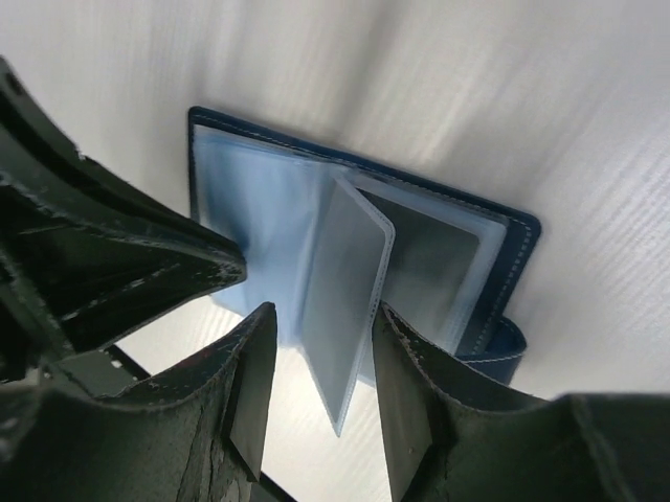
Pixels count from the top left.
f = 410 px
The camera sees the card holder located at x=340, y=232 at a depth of 163 mm.
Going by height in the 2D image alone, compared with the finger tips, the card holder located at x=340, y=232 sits higher.
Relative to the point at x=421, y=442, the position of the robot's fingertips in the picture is higher.
